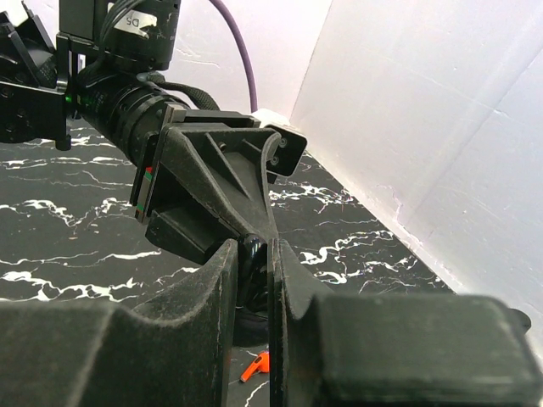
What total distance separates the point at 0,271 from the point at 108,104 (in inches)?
7.65

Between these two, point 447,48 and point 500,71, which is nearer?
point 500,71

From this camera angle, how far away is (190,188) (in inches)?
6.84

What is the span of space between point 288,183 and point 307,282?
1.676ft

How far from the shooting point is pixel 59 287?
0.991 ft

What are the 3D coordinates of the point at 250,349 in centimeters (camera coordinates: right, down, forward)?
(-2.0, 13.4, 31.2)

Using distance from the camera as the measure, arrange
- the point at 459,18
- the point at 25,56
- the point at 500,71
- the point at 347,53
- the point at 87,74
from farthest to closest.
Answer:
the point at 347,53
the point at 459,18
the point at 500,71
the point at 87,74
the point at 25,56

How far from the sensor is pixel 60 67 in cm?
21.4

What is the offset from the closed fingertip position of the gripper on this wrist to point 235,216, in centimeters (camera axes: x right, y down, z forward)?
(-1.0, -1.2, 1.3)

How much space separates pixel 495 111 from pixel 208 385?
1.769ft

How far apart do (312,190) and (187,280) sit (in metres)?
0.524

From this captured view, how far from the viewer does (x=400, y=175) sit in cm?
59.3

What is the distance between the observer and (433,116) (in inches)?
21.11

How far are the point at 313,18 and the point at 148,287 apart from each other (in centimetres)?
63.9

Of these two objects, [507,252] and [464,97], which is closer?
[507,252]

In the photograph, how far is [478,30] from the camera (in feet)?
1.548

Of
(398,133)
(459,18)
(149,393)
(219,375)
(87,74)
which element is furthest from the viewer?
(398,133)

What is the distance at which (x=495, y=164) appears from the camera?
0.466m

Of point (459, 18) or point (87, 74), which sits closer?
point (87, 74)

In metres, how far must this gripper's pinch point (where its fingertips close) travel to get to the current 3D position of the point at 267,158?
0.102

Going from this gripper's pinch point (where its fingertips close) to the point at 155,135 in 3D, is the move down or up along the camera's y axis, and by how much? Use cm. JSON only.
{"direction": "up", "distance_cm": 5.7}

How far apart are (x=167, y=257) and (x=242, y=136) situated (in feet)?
0.684

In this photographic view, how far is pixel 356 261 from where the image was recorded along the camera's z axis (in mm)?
476

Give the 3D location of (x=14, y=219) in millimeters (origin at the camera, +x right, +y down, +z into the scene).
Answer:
(-270, 13, 347)

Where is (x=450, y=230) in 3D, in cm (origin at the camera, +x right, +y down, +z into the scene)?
(28.3, 3.7, 52.5)

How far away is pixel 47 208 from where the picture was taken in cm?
37.3

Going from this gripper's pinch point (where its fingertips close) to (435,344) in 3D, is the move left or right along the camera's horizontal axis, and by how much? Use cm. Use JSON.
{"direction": "right", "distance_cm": 2.4}
